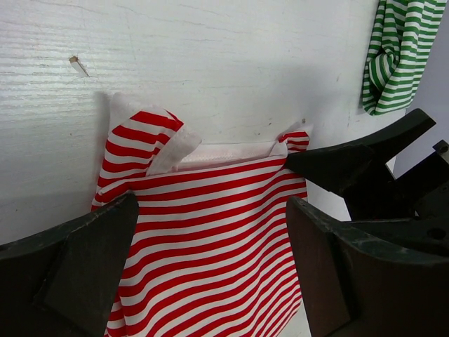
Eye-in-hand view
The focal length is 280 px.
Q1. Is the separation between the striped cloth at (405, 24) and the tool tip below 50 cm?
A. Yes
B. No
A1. A

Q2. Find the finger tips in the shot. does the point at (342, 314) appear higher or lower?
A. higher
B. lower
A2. B

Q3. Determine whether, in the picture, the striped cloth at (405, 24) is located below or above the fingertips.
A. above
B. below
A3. A

